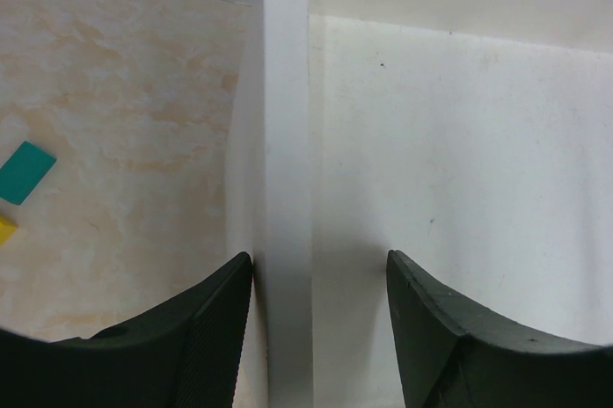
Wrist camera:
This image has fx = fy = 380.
The green brick — real length? Give it in centimetres.
5.1 cm

